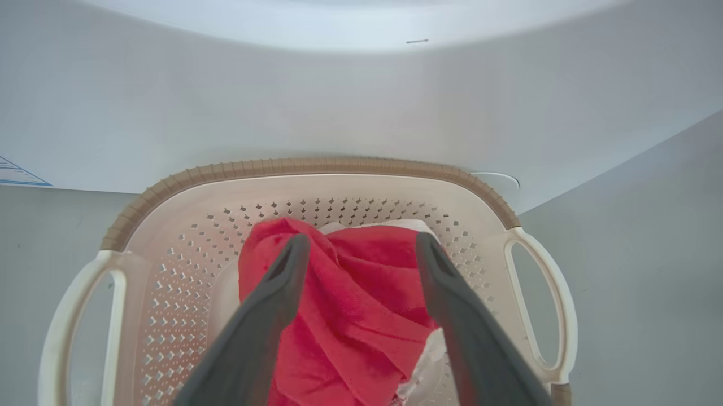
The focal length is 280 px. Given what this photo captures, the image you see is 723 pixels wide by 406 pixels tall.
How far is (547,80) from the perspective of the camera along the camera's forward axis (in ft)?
0.48

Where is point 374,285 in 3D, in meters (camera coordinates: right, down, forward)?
(0.009, 0.049, 0.195)

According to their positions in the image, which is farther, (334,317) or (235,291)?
(235,291)

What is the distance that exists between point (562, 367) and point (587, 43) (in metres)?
0.20

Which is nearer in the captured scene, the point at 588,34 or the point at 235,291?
the point at 588,34

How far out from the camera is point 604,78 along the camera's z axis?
0.453 ft

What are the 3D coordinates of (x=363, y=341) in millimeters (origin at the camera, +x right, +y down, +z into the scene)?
(1, 80, 173)

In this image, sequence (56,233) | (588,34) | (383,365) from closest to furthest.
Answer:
(588,34) → (383,365) → (56,233)

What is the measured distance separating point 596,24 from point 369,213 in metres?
0.20

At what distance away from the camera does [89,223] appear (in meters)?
0.27

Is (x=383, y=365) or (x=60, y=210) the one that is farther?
(x=60, y=210)

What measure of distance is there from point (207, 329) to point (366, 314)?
178mm

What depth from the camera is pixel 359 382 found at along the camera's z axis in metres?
0.17

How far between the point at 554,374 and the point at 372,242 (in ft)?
0.53

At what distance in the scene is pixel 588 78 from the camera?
0.14 meters

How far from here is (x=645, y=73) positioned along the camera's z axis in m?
0.13

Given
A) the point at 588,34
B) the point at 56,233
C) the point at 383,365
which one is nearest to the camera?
the point at 588,34

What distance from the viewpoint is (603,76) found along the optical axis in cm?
13.8

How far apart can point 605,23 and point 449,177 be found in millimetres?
125

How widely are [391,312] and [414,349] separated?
3.0 centimetres

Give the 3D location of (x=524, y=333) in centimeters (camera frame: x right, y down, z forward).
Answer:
(13.4, 9.7, 22.2)

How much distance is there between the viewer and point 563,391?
0.18m

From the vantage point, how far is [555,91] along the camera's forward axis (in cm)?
14.8
